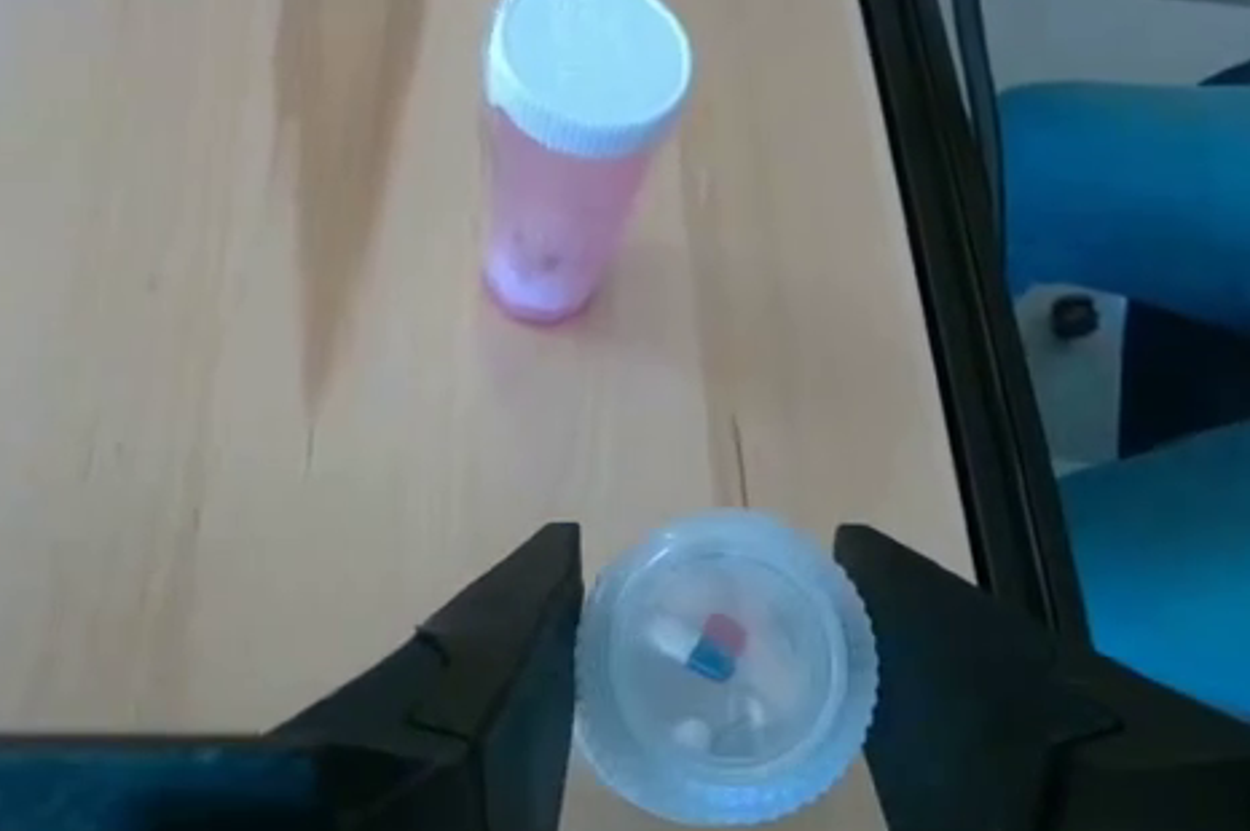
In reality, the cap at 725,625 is 0.031 meters wide.
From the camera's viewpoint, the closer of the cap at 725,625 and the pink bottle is the cap.
